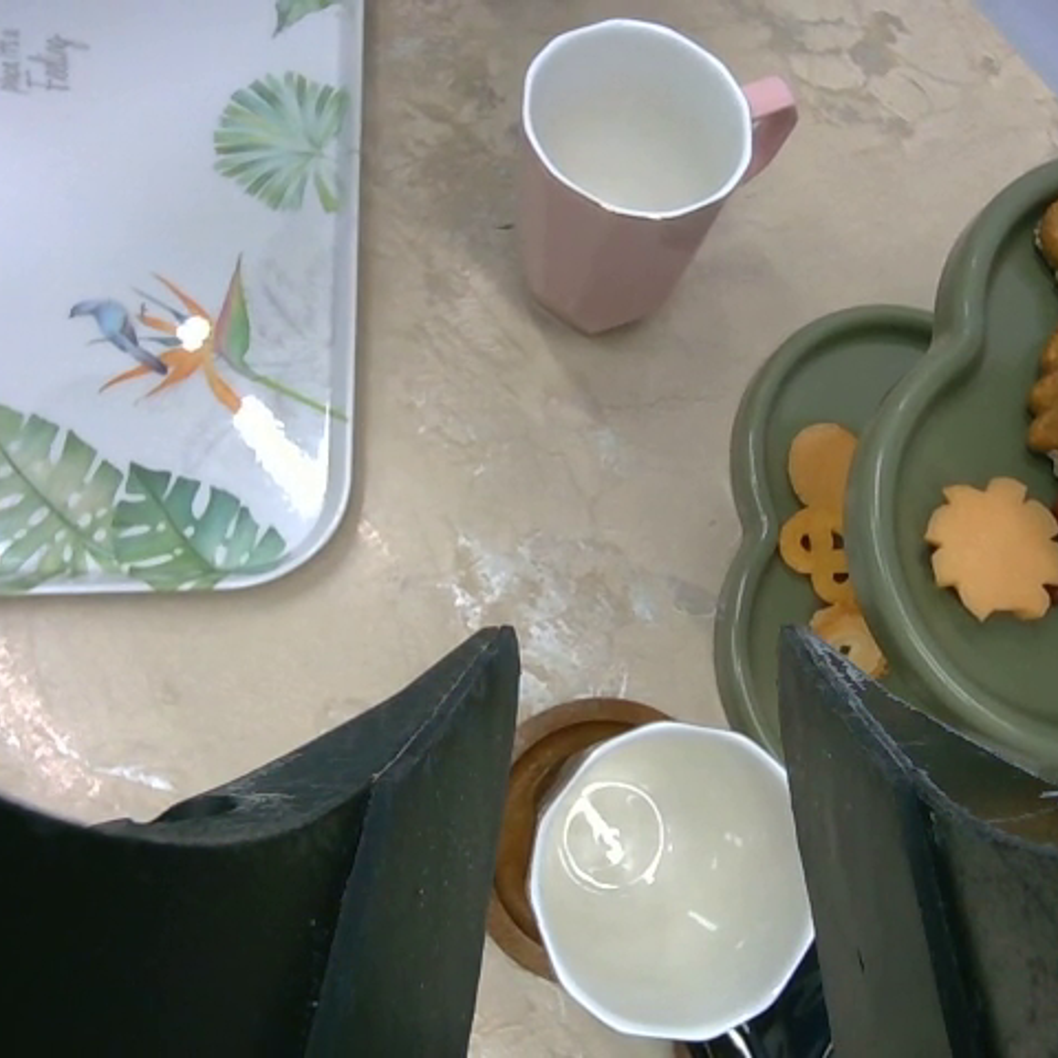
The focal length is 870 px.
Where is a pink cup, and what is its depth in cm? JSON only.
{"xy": [644, 133], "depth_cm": 33.8}
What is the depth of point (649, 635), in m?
0.38
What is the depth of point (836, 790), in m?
0.10
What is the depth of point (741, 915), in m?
0.27
